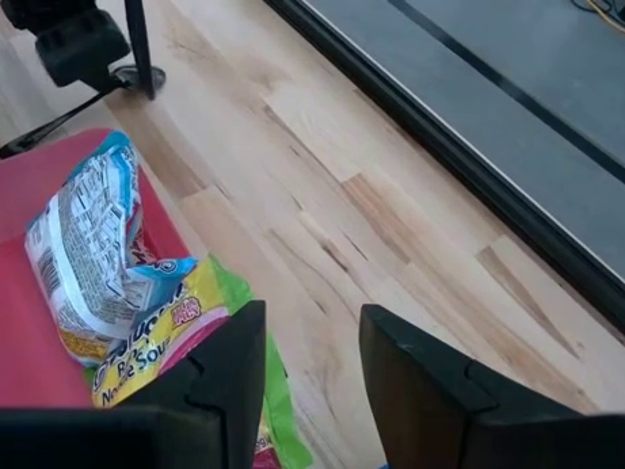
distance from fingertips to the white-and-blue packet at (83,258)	196 mm
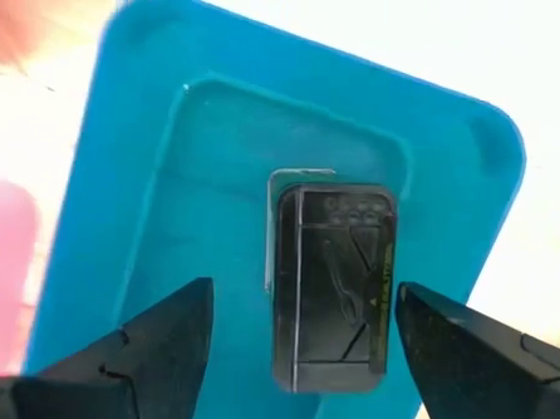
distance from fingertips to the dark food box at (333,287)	7 mm
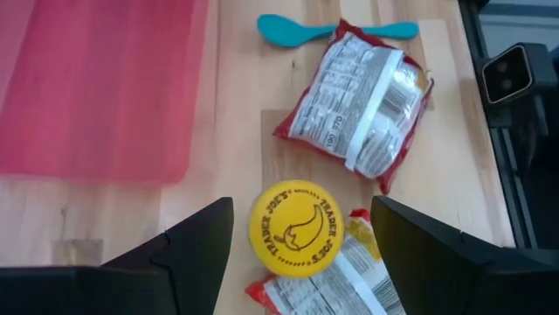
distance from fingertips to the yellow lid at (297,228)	32 mm
